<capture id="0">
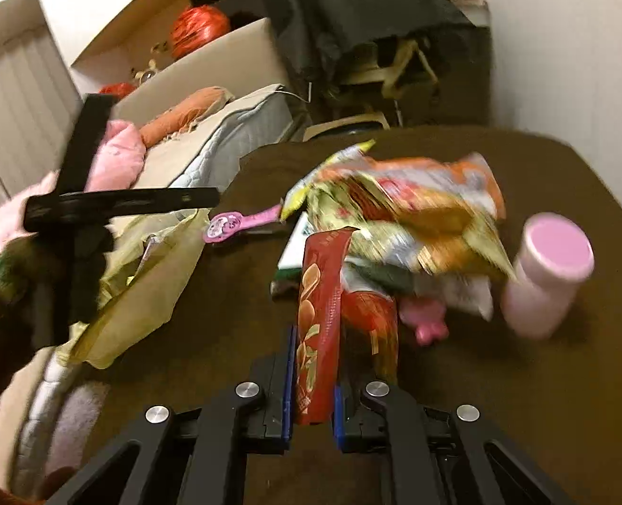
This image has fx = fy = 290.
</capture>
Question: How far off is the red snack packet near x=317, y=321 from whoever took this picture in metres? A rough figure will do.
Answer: 0.09 metres

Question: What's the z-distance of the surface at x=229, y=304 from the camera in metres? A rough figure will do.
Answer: 0.25 metres

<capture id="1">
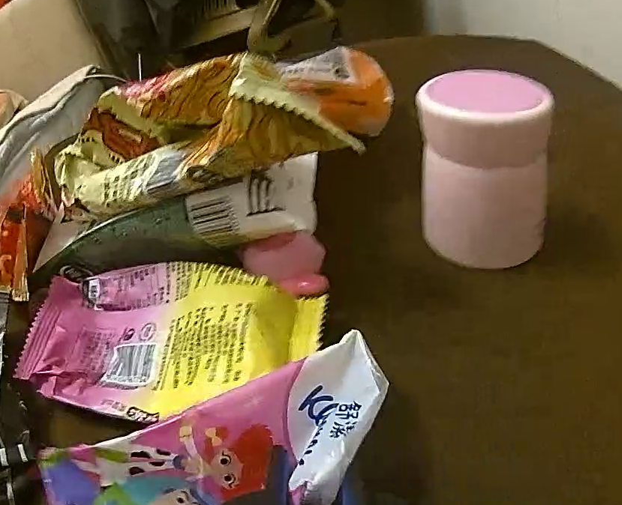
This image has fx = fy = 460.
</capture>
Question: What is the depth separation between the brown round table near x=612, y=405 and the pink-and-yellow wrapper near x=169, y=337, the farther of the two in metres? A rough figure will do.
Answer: 0.05 metres

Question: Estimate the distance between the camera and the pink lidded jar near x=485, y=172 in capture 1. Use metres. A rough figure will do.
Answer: 0.15 metres

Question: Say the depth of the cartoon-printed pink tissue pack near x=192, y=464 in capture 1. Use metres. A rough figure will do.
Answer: 0.12 metres

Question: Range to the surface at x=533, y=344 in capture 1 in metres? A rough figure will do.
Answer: 0.15 metres

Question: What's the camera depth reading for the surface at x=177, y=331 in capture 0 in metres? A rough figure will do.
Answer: 0.24 metres

